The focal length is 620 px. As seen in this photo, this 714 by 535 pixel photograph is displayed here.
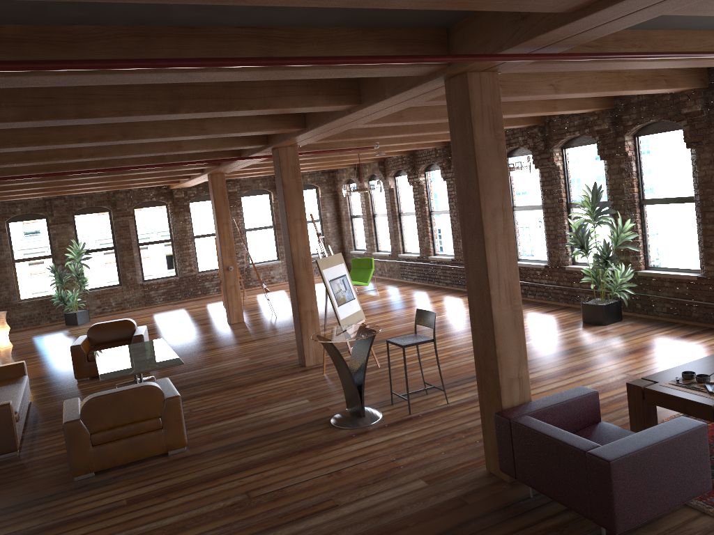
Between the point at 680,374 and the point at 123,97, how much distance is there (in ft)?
16.3

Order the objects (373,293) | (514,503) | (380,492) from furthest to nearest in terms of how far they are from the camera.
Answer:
(373,293), (380,492), (514,503)

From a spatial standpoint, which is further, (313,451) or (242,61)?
(313,451)

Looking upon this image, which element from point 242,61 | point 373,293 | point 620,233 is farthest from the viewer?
point 373,293

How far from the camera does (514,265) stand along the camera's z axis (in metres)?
4.65

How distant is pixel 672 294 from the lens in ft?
28.5

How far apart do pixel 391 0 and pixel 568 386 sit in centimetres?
513

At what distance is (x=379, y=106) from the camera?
567 centimetres

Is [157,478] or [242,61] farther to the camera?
[157,478]

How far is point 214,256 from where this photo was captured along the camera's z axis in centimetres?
1746

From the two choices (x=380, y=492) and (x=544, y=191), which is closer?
(x=380, y=492)

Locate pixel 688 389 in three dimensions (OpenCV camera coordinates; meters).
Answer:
(2.49, 1.13, 4.64)

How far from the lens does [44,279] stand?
1565 centimetres

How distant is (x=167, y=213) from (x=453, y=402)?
12.3 m

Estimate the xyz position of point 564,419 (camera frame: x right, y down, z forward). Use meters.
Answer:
(1.54, 1.33, 4.58)

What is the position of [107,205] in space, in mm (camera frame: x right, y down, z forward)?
(-6482, -881, 16063)

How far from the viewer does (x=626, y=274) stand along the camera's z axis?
9.12 metres

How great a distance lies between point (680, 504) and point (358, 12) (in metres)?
3.61

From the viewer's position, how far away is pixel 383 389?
7245 millimetres

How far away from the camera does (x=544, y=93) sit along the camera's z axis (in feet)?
21.8

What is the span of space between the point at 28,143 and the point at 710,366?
6393mm

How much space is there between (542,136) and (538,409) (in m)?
6.86

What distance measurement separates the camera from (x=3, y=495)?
554cm
